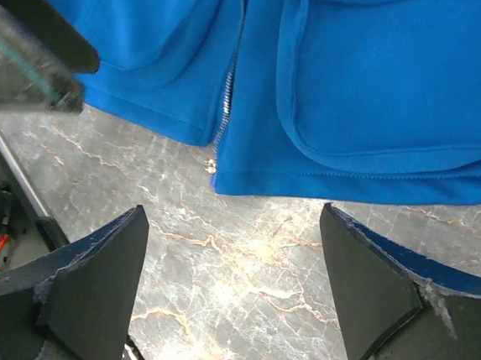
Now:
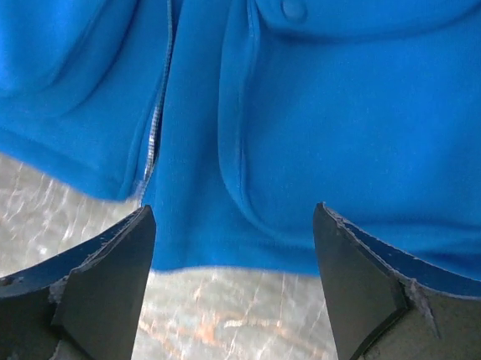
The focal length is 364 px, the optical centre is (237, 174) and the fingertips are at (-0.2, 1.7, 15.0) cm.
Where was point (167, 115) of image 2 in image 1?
[238, 76]
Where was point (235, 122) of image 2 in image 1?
[289, 73]
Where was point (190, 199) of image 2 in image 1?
[253, 137]
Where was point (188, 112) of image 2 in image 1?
[253, 70]
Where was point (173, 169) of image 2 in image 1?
[241, 114]
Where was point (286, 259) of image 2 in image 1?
[332, 185]
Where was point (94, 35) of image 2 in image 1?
[188, 25]
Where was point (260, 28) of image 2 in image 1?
out of view
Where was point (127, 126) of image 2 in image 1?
[209, 87]
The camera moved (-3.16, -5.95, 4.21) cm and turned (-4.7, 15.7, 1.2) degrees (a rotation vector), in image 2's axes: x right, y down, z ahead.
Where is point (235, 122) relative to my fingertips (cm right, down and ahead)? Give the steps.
Same point in image 1: (289, 73)
Lens distortion: small
With the camera's turn undone = (289, 73) rotated by (4.7, -15.7, -1.2) degrees = (186, 40)
Disparity in y = 40 - 122 = -82 px
Pixels from centre = 40 - 174 = -134 px
Depth = (focal length * move down - pixels from centre * move ahead) / disparity = (364 * (-5.95) - (-134) * 4.21) / (-82) = (-2165.8 - (-564.14)) / (-82) = -1601.66 / (-82) = 19.5 cm
Right of the camera = (x - centre x) * depth / focal length = (235 - 237) * 19.5 / 364 = -0.1 cm
Down from the camera = (y - centre y) * depth / focal length = (122 - 174) * 19.5 / 364 = -2.8 cm
Offset = (right, down, depth) - fingertips = (-0.1, -2.8, 19.5) - (-0.2, 1.7, 15.0) = (0.1, -4.5, 4.5) cm
Between the fingers? no
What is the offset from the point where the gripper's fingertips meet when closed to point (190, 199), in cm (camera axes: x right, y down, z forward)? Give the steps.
Same point in image 1: (253, 137)
Lens distortion: small
With the camera's turn undone = (253, 137) rotated by (4.7, -15.7, -1.2) degrees = (150, 106)
Disparity in y = 106 - 199 = -93 px
Pixels from centre = 106 - 174 = -68 px
Depth = (focal length * move down - pixels from centre * move ahead) / disparity = (364 * (-5.95) - (-68) * 4.21) / (-93) = (-2165.8 - (-286.28)) / (-93) = -1879.52 / (-93) = 20.2 cm
Right of the camera = (x - centre x) * depth / focal length = (190 - 237) * 20.2 / 364 = -2.6 cm
Down from the camera = (y - centre y) * depth / focal length = (199 - 174) * 20.2 / 364 = 1.4 cm
Offset = (right, down, depth) - fingertips = (-2.6, 1.4, 20.2) - (-0.2, 1.7, 15.0) = (-2.4, -0.3, 5.2) cm
Between the fingers? no
